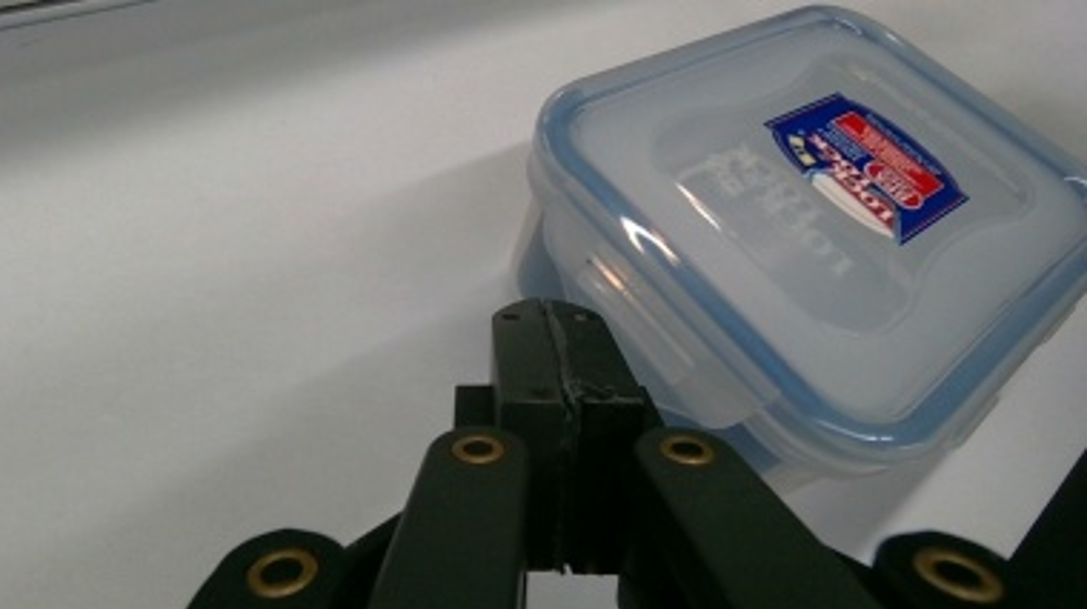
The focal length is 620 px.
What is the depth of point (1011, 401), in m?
0.173
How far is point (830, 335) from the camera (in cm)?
10.4
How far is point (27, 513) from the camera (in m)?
0.112
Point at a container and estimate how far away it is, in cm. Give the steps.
Position in the image: (810, 227)
Edge pixels: (580, 81), (1003, 379)
Span in pixels = √((1003 - 580)² + (379 - 81)²) = 517 px
Physical span ≈ 9.4 cm
Distance from the camera = focal length × physical span / span in pixels = 620 × 9.4 / 517 = 11.3 cm
